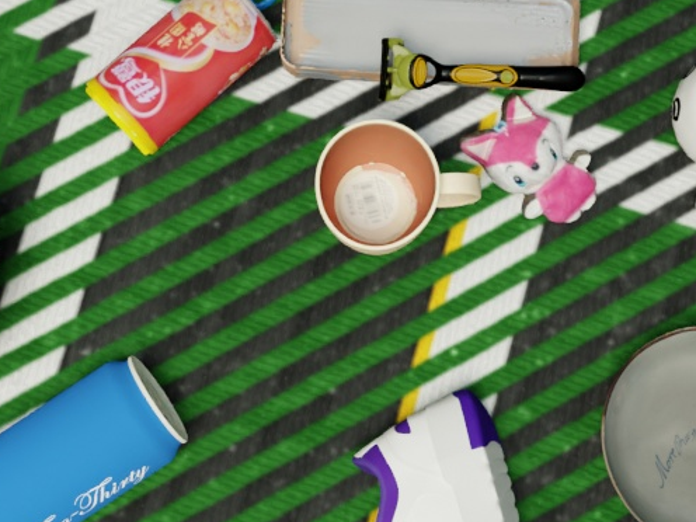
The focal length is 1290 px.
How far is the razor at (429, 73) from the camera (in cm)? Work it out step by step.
Opposite edges: (381, 73), (584, 73)
Physical size parallel to the image plane ≈ 14.2 cm
Size in pixels = 584 - 381 = 203 px
Depth = focal length · physical size / size in pixels = 1290 · 14.2 / 203 = 90.2 cm
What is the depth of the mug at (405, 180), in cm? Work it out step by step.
Opposite edges: (314, 186), (481, 186)
Physical size parallel to the image plane ≈ 11.4 cm
Size in pixels = 481 - 314 = 167 px
Depth = focal length · physical size / size in pixels = 1290 · 11.4 / 167 = 88.1 cm
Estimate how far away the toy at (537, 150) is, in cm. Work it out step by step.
Opposite edges: (500, 111), (593, 205)
Physical size parallel to the image plane ≈ 9.3 cm
Size in pixels = √((593 - 500)² + (205 - 111)²) = 132 px
Depth = focal length · physical size / size in pixels = 1290 · 9.3 / 132 = 90.9 cm
